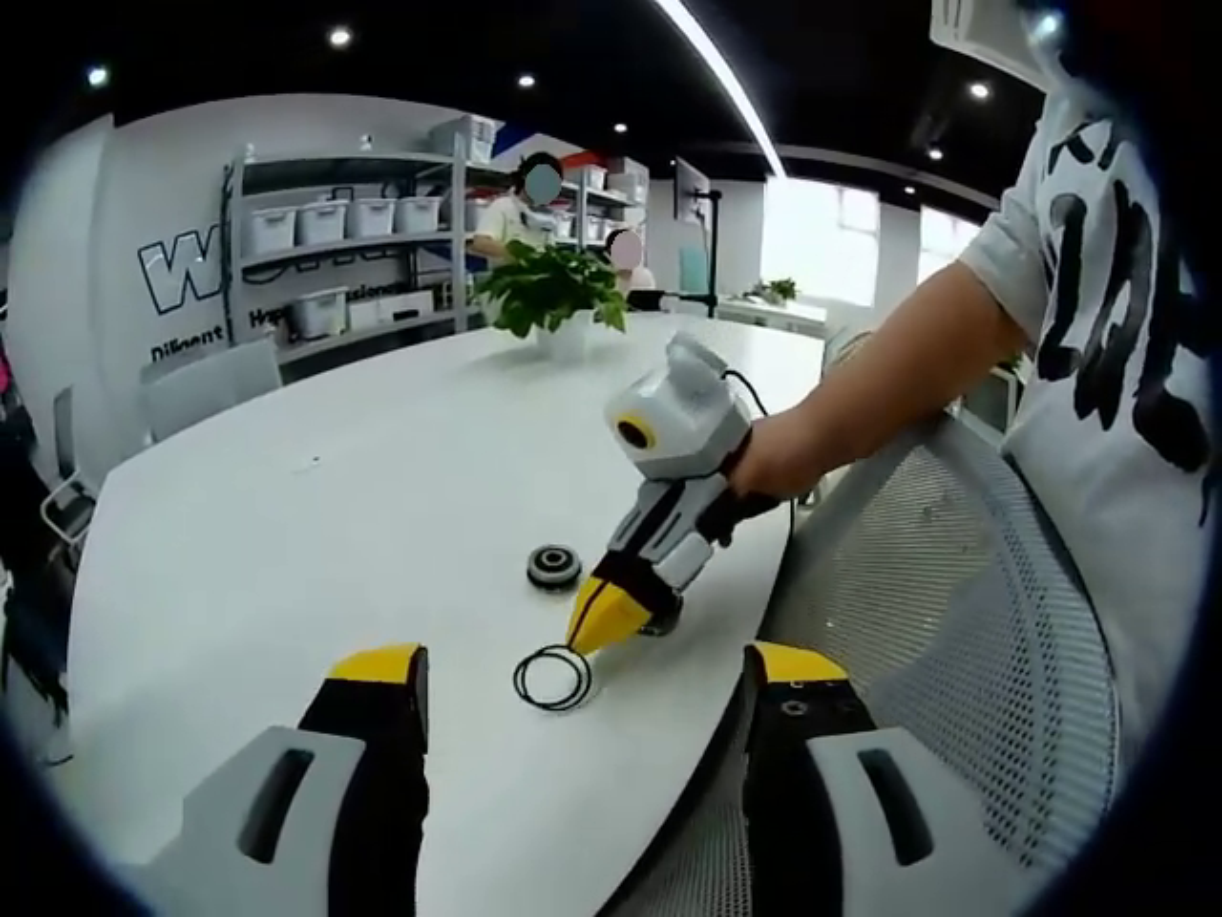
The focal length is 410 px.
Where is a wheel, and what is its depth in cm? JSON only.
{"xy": [552, 564], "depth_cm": 30.7}
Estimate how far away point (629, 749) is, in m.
0.19
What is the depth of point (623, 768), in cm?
18.3
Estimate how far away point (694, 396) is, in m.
0.23
